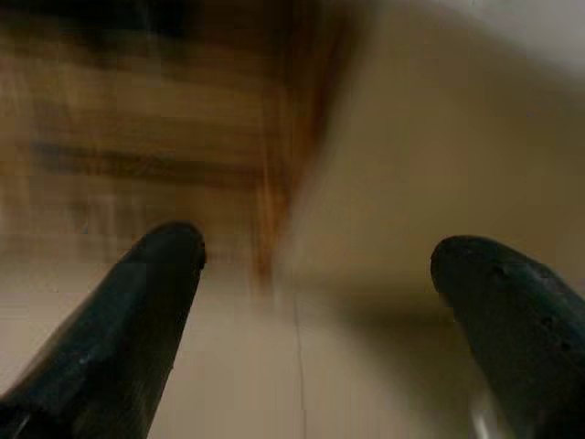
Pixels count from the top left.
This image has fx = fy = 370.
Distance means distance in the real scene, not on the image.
Point (501, 256) and point (328, 145): distance? -> About 16.2 in.
Point (438, 275) and point (348, 101): distance? -> About 13.1 in.
Point (161, 232) and point (556, 305): distance? -> About 3.2 in.
